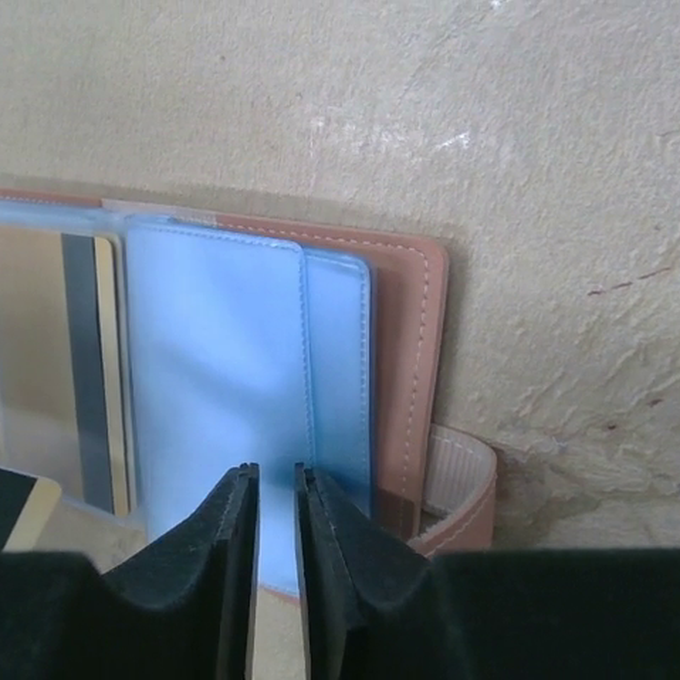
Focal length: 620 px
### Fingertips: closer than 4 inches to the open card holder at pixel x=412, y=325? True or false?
true

